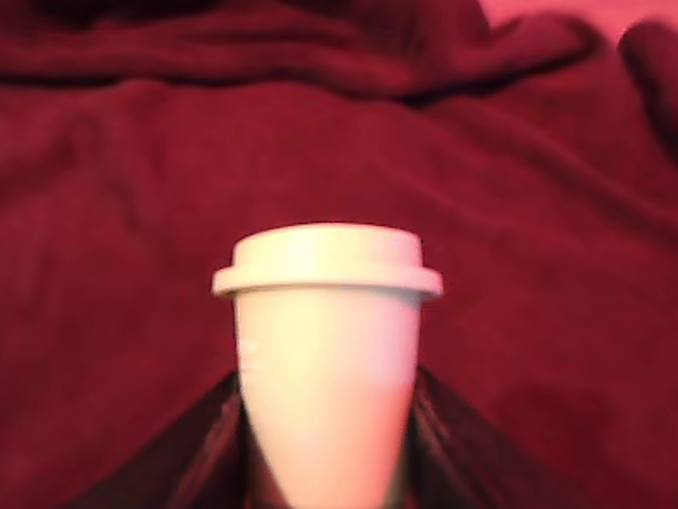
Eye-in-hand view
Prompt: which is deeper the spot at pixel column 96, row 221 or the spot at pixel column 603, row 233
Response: the spot at pixel column 603, row 233

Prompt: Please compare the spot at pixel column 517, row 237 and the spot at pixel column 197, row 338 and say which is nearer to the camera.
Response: the spot at pixel column 197, row 338

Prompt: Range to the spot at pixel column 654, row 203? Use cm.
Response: 34.4 centimetres

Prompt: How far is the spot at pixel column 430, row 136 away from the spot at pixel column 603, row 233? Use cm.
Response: 8.6 centimetres

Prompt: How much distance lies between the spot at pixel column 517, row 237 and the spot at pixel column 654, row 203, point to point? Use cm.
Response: 6.7 centimetres

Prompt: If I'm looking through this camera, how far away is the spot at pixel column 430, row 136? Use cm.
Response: 35.8 centimetres

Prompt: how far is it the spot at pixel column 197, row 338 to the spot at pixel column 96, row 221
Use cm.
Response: 6.5 centimetres

